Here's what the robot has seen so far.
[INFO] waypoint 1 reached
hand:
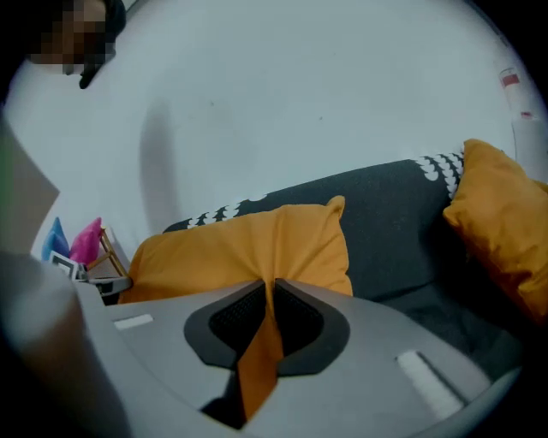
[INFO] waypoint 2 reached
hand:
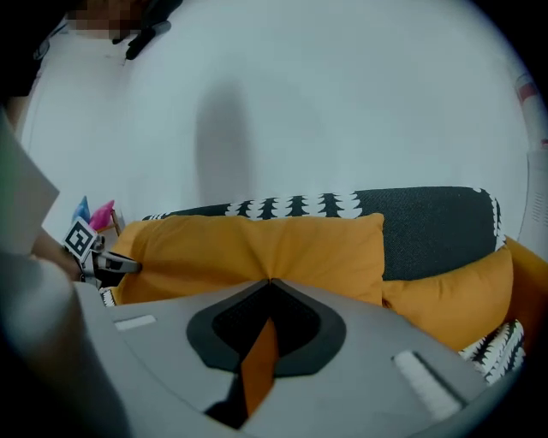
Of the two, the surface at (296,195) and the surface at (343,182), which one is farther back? The surface at (296,195) is the more distant one.
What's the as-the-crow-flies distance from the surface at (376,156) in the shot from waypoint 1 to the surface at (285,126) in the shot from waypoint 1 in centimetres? It's about 21.1 cm.
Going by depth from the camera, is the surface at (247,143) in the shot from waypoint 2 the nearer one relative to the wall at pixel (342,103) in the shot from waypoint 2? No
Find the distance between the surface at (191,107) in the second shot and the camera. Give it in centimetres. I'd say 32.6 cm.
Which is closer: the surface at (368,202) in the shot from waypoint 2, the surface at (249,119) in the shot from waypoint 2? That's the surface at (368,202) in the shot from waypoint 2.
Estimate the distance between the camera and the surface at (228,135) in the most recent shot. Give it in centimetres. The depth is 31.2 cm.
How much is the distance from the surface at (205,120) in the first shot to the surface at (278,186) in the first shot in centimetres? roughly 26.4 cm
